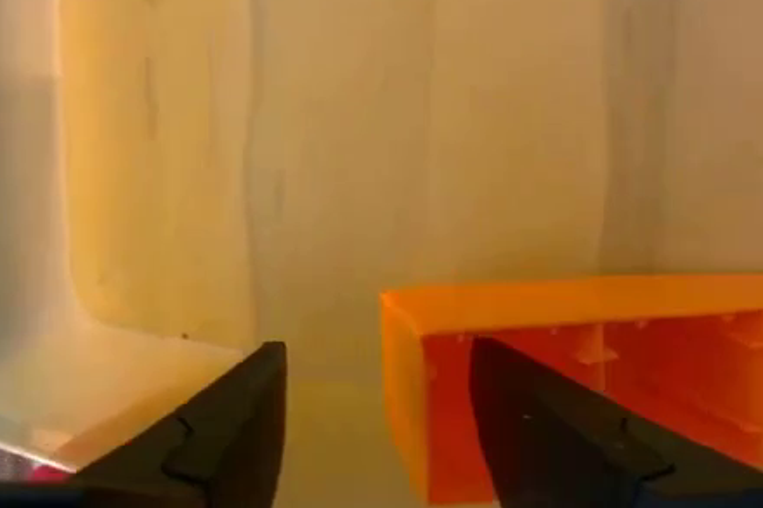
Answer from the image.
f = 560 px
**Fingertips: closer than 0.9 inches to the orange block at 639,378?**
No

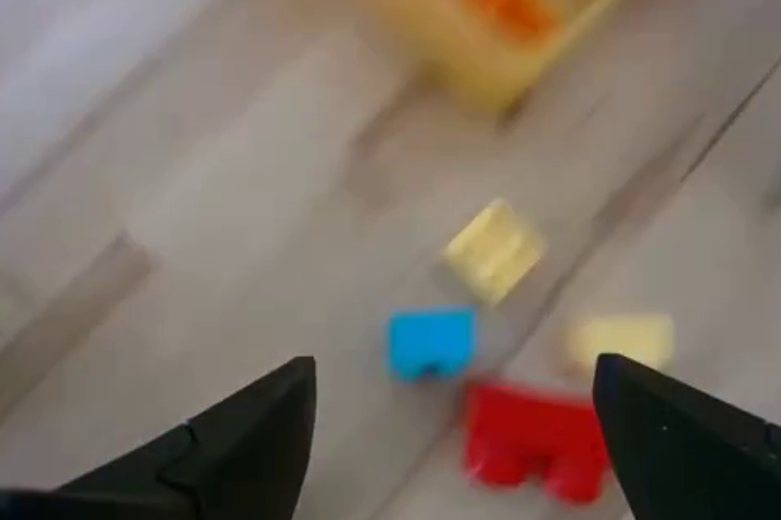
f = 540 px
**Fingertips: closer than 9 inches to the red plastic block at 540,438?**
Yes

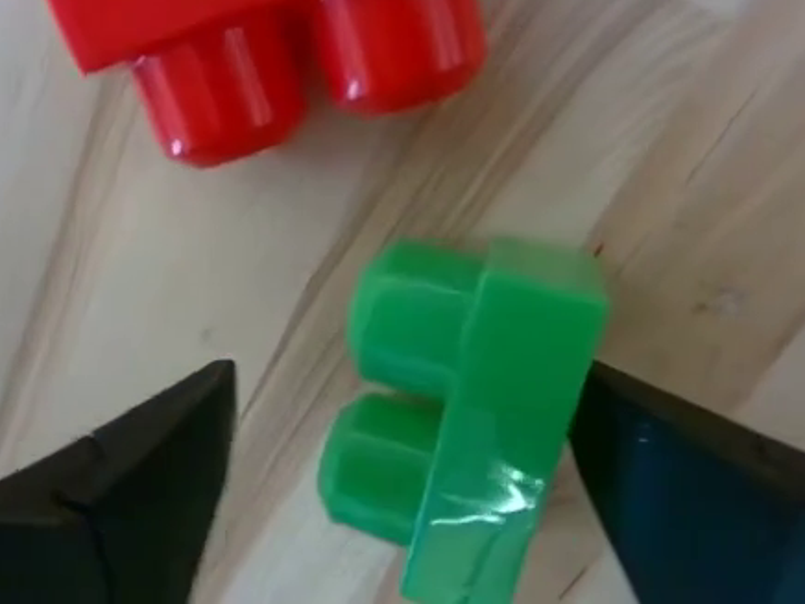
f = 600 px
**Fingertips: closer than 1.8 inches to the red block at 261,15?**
No

